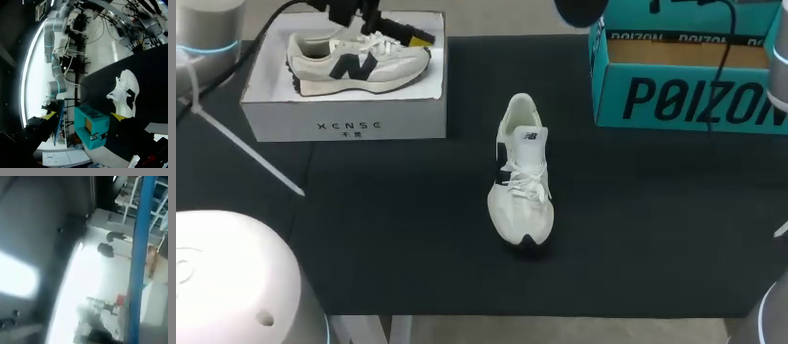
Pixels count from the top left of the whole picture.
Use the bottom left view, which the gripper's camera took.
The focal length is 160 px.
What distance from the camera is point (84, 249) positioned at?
5004mm

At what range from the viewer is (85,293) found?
4.59 m

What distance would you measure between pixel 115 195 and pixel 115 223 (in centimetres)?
95.0

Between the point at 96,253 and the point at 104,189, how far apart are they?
6.838 ft

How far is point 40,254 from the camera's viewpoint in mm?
4422

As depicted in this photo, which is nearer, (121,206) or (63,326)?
(63,326)

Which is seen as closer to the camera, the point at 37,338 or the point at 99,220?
the point at 37,338

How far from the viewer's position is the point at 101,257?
15.836ft

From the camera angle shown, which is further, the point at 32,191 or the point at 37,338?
the point at 37,338

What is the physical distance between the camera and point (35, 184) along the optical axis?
3173 mm

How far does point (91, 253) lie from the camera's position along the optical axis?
16.140ft

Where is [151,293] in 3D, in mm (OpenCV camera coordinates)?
(463, 231, 1042)

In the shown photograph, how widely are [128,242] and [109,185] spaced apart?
6.417ft

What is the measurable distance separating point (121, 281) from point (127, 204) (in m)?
2.15

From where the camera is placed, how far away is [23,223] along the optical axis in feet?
11.03

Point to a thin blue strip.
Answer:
[142, 249]

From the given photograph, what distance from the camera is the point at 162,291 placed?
40.94 inches

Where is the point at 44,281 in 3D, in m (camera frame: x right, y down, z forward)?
(-1.216, 0.598, 4.874)
